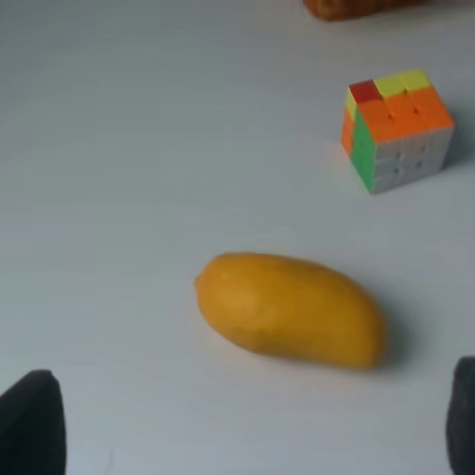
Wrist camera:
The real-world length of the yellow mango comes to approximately 11.1 cm.
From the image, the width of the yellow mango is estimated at 5.7 cm.
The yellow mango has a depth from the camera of 33.8 cm.
